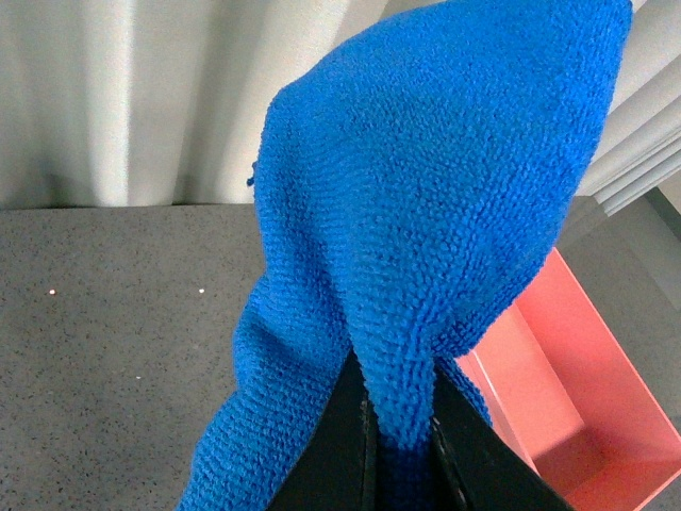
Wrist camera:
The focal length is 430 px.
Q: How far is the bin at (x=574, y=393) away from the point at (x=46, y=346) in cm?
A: About 62.9 centimeters
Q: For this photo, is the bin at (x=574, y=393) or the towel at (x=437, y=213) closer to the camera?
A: The towel
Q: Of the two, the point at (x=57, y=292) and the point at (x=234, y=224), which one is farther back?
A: The point at (x=234, y=224)
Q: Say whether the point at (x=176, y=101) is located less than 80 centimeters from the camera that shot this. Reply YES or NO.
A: YES
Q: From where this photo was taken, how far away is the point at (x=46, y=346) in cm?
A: About 38.1 centimeters
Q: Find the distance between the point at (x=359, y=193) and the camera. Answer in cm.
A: About 10.1 centimeters
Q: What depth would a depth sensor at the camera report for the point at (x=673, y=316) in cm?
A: About 86.0 centimeters
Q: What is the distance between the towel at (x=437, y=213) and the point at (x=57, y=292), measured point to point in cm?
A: About 44.1 centimeters
